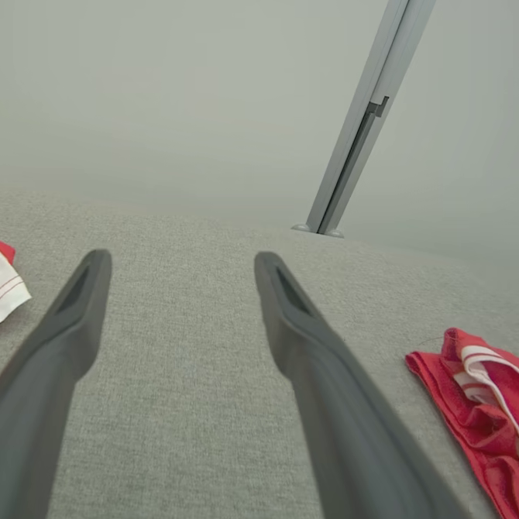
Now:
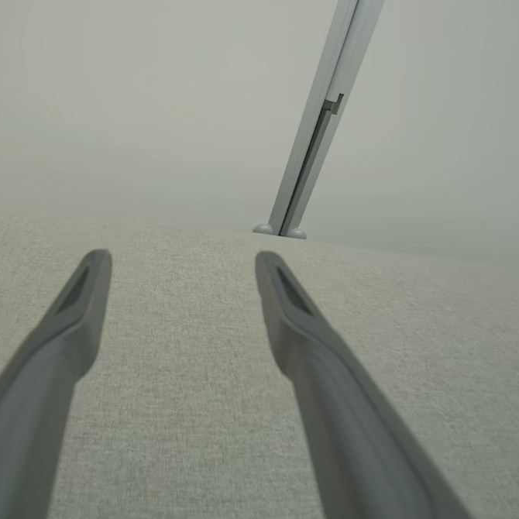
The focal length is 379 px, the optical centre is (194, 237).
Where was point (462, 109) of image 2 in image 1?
[510, 114]
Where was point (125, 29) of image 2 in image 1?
[175, 30]
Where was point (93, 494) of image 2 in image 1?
[162, 448]
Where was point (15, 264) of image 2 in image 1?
[78, 246]
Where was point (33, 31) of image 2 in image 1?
[89, 31]
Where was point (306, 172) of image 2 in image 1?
[346, 173]
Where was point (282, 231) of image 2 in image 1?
[320, 229]
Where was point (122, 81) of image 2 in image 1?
[170, 80]
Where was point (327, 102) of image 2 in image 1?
[371, 105]
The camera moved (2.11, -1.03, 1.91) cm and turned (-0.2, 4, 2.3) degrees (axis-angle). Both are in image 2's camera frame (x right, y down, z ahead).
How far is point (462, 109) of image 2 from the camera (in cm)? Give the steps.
Match in image 1: (510, 114)
Lens distortion: too large to triangulate
Estimated depth ≈ 65.3 cm
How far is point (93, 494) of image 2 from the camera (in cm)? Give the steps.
Match in image 1: (162, 448)
Lens distortion: small
Corrected for the turn = (162, 448) rotated by (0.2, -4, -2.3) degrees = (144, 450)
Disparity in x = 144 − 93 = 51 px
Pixels from centre = 144 − 194 = -50 px
Depth = (focal length × move right − pixels from centre × move ahead) / disparity = (379 × 2.11 − (-50) × 1.91) / 51 = (799.69 − (-95.5)) / 51 = 895.19 / 51 = 17.6 cm
